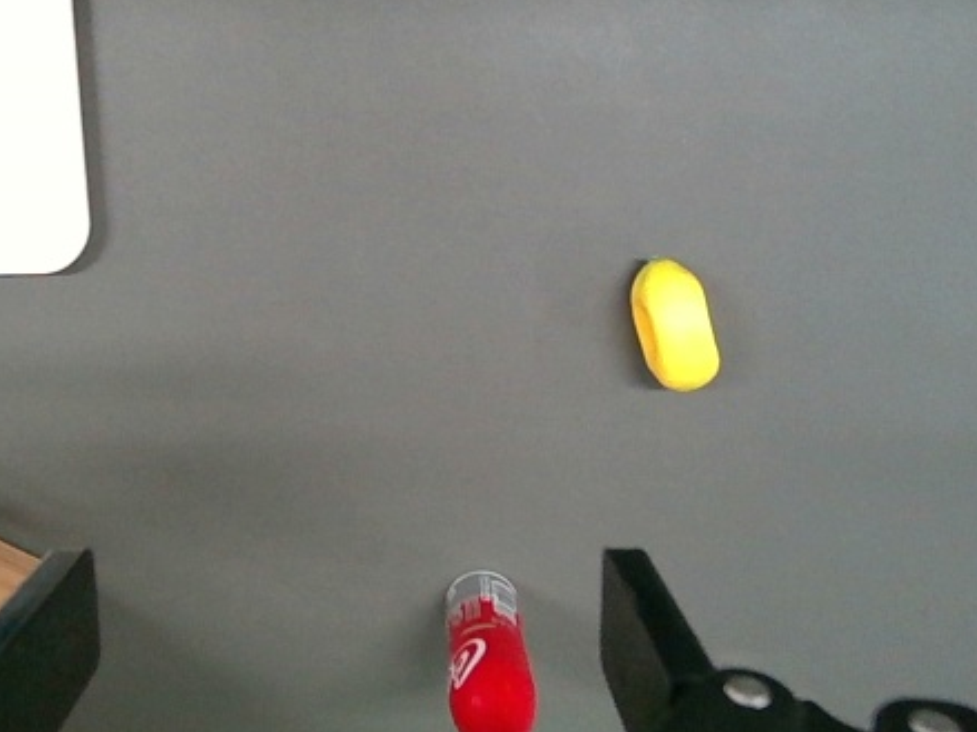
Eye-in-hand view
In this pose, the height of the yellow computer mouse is 5.0 centimeters.
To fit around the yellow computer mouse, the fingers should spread 4.5 centimeters.
